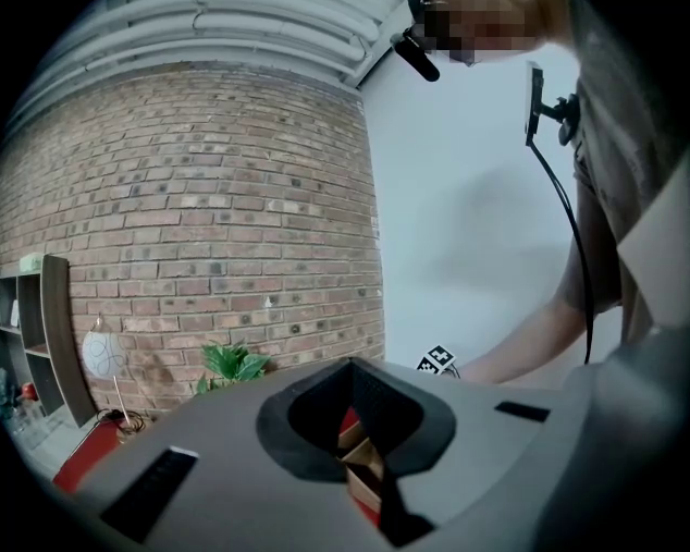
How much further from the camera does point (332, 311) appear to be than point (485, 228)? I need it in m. 0.262
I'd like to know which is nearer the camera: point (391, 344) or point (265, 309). point (265, 309)
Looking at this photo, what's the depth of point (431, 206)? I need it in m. 0.573
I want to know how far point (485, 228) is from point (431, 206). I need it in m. 0.229
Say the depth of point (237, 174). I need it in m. 0.500
